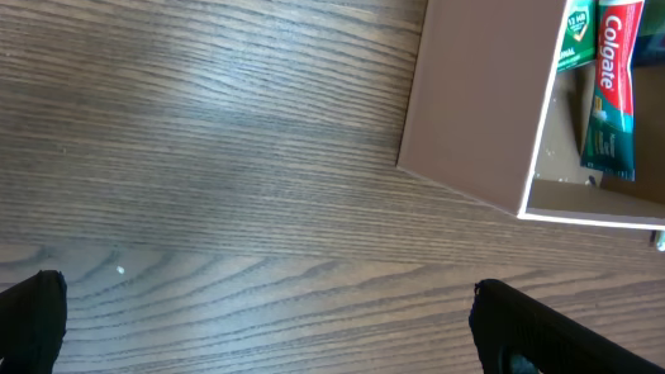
How distant is the toothpaste tube seen at (x=607, y=156) from the gripper fingertips? Round it. 31 centimetres
I'm trying to aim at the box seen at (x=497, y=113) — tell me the sideways and up/down shift. Round it. right 11 centimetres, then up 0 centimetres
how far ahead of the gripper tips is the box seen at (x=497, y=113) along its axis
Round it. 11 centimetres
